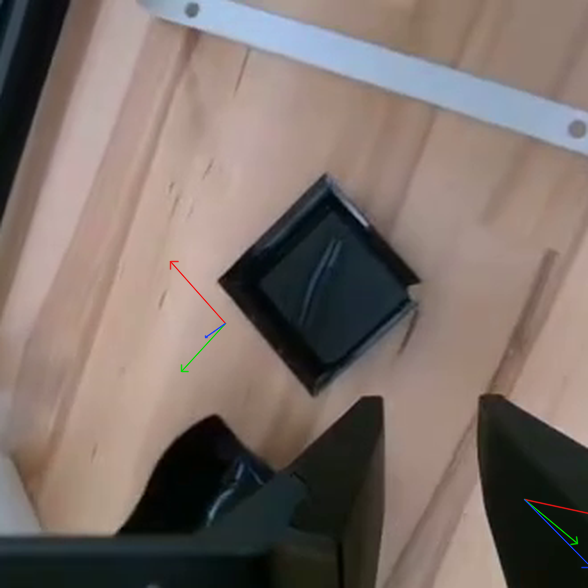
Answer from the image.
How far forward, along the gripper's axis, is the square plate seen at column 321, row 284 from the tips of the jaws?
130 mm.
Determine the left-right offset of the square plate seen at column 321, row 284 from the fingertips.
Left by 35 mm.
